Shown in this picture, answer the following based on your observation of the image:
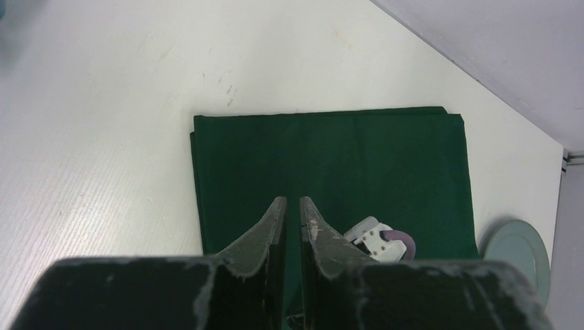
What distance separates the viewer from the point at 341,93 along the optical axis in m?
0.43

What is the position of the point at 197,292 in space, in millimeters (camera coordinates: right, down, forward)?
(-10, 13, 31)

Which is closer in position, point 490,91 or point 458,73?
point 458,73

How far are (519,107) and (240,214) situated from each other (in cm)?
63.5

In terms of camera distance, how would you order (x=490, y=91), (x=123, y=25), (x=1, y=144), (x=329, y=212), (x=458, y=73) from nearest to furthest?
1. (x=1, y=144)
2. (x=123, y=25)
3. (x=329, y=212)
4. (x=458, y=73)
5. (x=490, y=91)

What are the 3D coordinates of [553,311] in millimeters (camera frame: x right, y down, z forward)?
(583, 332, 671)

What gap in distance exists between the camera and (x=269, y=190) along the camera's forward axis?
370 mm

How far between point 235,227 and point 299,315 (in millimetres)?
133

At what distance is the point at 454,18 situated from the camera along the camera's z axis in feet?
1.57

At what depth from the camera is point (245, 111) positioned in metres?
0.37

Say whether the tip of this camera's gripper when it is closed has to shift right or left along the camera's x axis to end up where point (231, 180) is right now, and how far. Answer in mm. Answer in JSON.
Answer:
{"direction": "left", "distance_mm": 75}

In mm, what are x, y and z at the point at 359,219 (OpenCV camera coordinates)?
(91, 77, 428)

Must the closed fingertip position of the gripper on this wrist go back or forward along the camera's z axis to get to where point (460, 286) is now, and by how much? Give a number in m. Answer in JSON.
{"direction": "back", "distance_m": 0.118}

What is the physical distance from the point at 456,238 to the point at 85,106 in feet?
1.86

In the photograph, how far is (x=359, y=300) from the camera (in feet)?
0.10

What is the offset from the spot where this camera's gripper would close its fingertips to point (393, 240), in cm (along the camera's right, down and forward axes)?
(7.8, 4.0, 8.4)

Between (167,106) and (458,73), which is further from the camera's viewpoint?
(458,73)

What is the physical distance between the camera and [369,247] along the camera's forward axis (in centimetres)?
23.9

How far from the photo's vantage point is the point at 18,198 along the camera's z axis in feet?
0.88

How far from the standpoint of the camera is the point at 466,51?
1.760 ft

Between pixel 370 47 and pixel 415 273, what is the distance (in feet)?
1.60

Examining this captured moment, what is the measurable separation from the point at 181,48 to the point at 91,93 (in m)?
0.11

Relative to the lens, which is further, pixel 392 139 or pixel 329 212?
pixel 392 139

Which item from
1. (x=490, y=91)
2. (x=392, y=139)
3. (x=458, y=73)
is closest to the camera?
(x=392, y=139)

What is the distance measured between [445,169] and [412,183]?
83mm

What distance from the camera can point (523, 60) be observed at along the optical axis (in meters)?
0.52

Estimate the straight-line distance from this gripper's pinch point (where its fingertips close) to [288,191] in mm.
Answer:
233
